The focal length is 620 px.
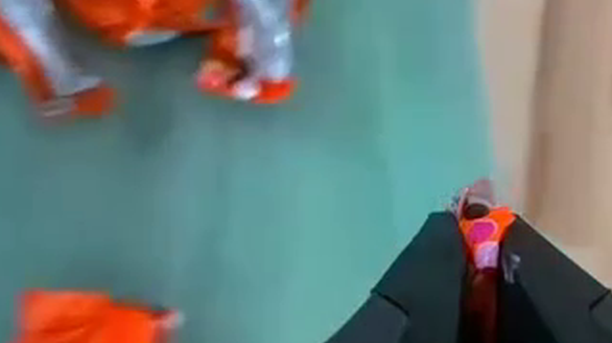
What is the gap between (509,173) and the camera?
26.0 centimetres

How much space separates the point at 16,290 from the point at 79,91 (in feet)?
0.216

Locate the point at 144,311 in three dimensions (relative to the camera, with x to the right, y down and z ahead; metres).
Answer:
(-0.048, 0.043, 0.204)

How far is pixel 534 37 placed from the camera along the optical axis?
0.888ft

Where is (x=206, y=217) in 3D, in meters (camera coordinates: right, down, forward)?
(-0.034, 0.016, 0.230)

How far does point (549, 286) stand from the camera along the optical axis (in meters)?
0.073

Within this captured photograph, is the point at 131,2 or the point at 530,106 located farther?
the point at 530,106

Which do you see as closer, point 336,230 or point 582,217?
point 336,230

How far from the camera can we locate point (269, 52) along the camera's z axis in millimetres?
218

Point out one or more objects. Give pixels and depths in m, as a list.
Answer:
- wrapper [474,246]: 0.089 m

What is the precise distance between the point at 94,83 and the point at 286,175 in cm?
7.2

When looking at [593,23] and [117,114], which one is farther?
[593,23]

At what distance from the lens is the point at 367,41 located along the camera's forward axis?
252 millimetres

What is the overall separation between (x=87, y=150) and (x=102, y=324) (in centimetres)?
6.0

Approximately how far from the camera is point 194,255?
22.8 cm

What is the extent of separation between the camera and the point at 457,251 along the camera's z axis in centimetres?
8.6

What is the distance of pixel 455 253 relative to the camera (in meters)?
0.085

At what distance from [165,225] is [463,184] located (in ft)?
0.383
